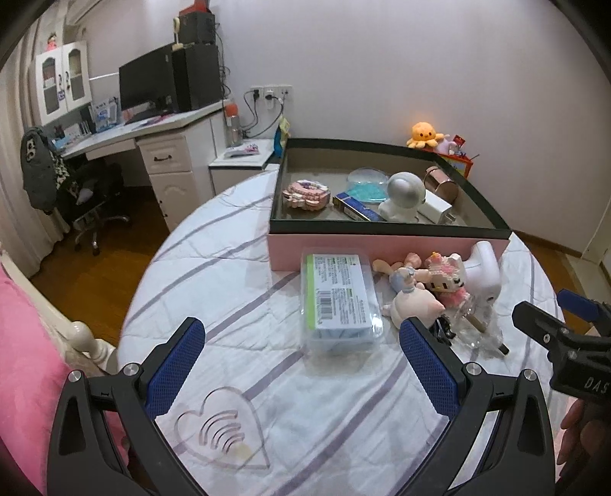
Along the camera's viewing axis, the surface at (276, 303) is 200 millimetres out.
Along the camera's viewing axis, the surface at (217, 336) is 173 millimetres out.
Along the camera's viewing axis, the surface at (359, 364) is 159 millimetres out.
